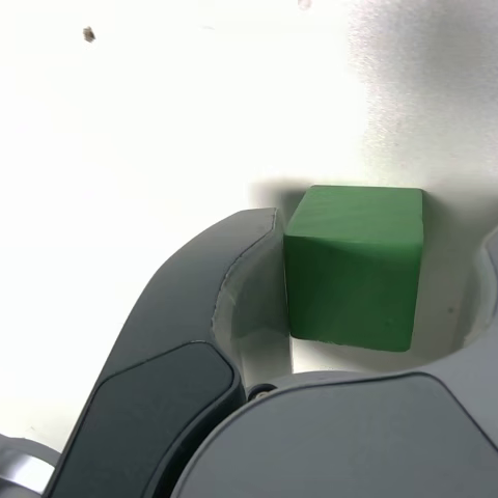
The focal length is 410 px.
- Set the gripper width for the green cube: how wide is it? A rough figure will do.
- Approx. 38 mm
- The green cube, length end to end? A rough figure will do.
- Approx. 54 mm
